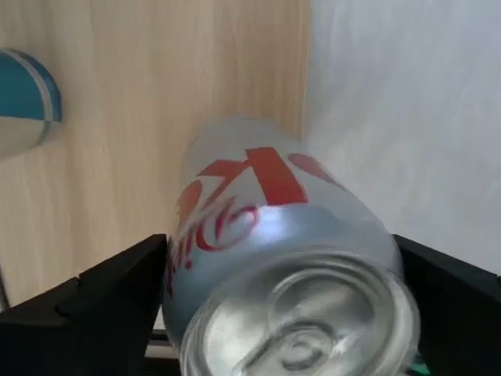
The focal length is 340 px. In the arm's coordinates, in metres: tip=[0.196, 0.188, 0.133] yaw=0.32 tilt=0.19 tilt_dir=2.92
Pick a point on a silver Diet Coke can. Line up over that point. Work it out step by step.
Silver Diet Coke can: pixel (279, 251)
Spot straight below the gripper: (276, 251)
Offset right in the picture ≈ 0.003 m
Offset up in the picture ≈ 0.016 m
Picture right, in the arm's axes = (cos(yaw), sin(yaw)) = (cos(0.32), sin(0.32)) = (0.949, 0.315)
Picture up, in the arm's axes = (-sin(yaw), cos(yaw)) = (-0.315, 0.949)
Move = offset right · picture right + offset up · picture up = 0.003 · (0.949, 0.315) + 0.016 · (-0.315, 0.949) = (-0.002, 0.016) m
New position = tip + move = (0.196, 0.188) + (-0.002, 0.016) = (0.194, 0.204) m
Distance to move = √((-0.002)² + 0.016²) = 0.016 m
Already lined up (within 0.02 m)? 0.016 < 0.02, so yes
